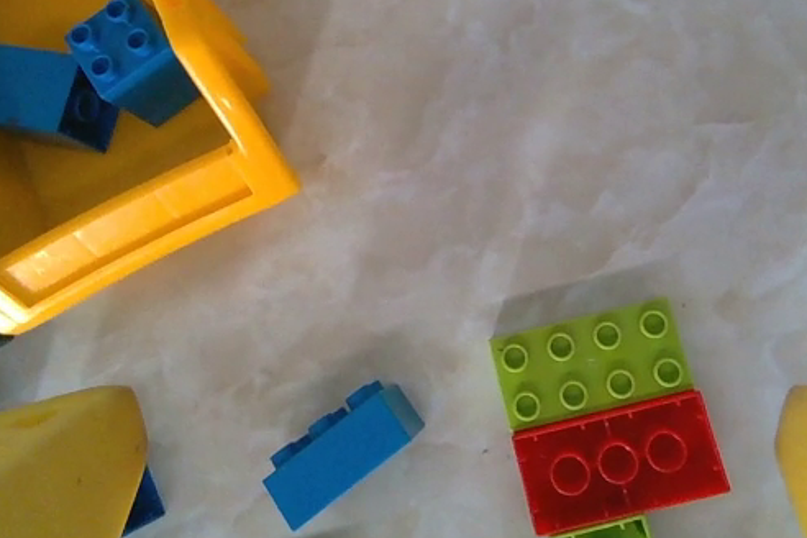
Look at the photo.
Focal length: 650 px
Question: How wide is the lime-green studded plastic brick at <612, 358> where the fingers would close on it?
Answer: 3.1 cm.

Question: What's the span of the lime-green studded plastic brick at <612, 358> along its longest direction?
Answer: 6.2 cm.

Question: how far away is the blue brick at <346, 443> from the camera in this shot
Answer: 20.9 cm.

